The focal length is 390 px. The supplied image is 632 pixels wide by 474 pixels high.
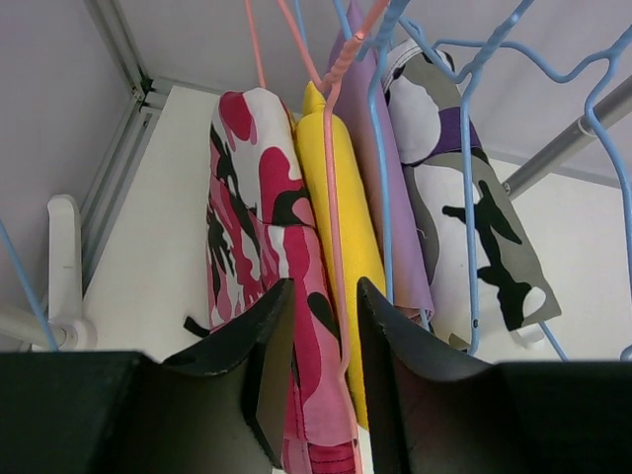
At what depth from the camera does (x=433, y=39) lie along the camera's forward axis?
1.549 ft

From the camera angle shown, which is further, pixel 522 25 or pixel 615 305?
pixel 615 305

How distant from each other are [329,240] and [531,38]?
382 millimetres

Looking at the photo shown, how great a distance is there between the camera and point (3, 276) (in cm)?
43.4

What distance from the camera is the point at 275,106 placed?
29.1 cm

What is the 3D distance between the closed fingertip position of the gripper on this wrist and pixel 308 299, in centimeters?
11.3

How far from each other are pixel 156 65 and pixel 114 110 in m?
0.094

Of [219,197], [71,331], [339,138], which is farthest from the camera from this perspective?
[71,331]

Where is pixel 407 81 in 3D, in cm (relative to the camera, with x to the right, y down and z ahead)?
(7.5, -13.6, 33.5)

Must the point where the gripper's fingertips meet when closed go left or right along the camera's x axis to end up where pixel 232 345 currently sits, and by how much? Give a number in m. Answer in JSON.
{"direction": "left", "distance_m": 0.020}

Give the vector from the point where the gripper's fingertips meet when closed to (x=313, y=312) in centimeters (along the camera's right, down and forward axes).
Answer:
(-0.6, 3.1, 10.9)

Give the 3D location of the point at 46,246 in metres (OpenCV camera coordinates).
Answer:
(-0.355, 0.011, 0.494)

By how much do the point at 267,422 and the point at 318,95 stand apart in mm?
265

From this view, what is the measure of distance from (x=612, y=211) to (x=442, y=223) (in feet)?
1.624

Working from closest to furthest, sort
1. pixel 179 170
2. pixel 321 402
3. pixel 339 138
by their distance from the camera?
pixel 321 402 → pixel 339 138 → pixel 179 170

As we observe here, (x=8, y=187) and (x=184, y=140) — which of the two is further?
(x=184, y=140)

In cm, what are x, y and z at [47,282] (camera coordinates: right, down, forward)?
(-35.9, 6.0, 50.2)

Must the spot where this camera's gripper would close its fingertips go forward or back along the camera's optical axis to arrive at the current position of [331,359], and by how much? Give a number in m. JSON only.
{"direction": "forward", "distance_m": 0.102}

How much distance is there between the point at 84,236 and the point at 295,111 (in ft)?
1.184

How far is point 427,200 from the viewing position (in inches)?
12.05

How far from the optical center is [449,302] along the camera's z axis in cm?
28.6

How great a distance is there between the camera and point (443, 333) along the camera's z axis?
0.291m

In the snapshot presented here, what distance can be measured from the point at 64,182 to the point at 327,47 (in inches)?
15.28

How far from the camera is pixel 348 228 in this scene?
0.273 m

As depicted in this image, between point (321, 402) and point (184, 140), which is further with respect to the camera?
point (184, 140)

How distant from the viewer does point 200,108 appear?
589 millimetres

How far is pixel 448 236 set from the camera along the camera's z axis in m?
0.291
